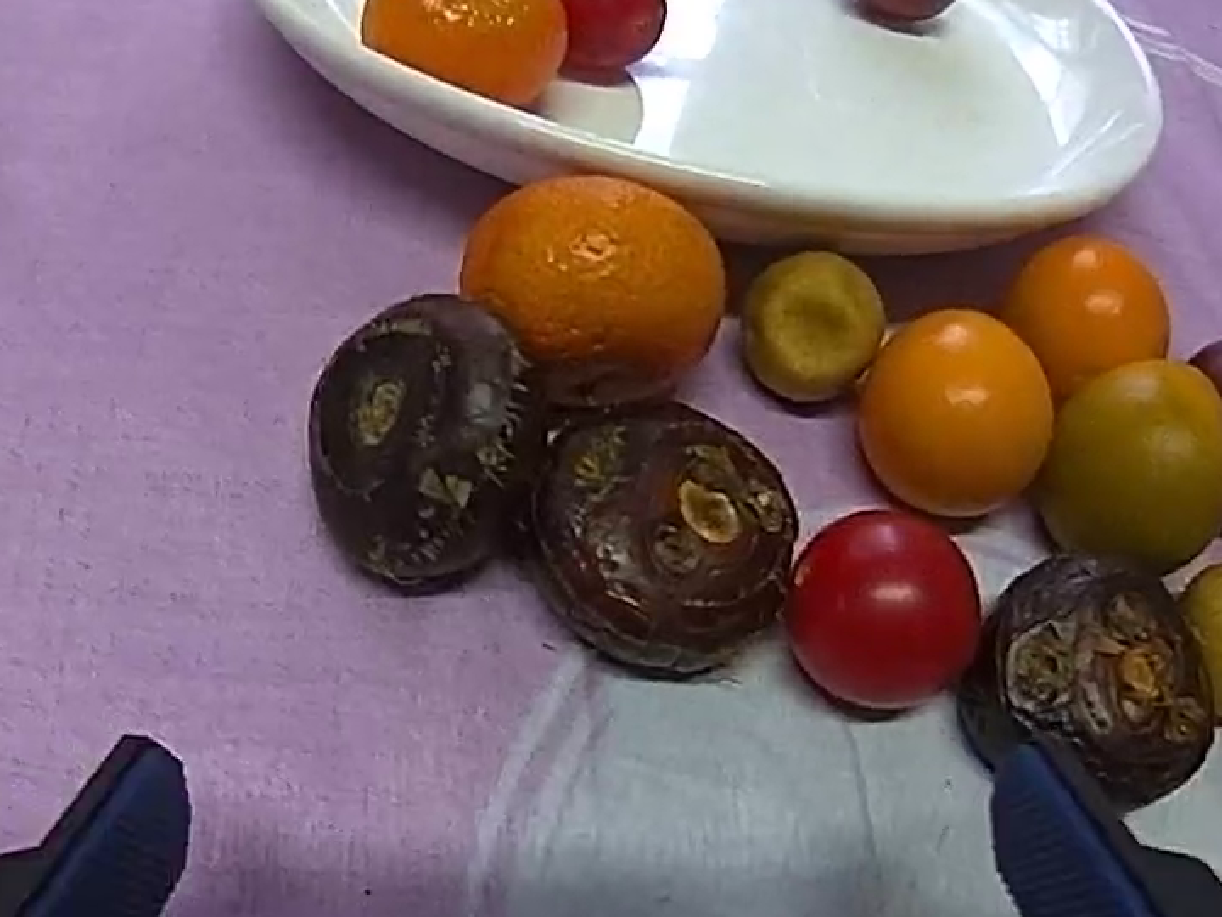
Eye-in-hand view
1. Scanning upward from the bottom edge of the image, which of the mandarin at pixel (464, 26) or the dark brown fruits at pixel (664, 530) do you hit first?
The dark brown fruits
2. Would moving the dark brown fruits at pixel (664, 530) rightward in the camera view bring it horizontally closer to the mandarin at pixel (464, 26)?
No
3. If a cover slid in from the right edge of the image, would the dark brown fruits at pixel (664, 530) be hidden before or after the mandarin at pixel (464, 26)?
Before
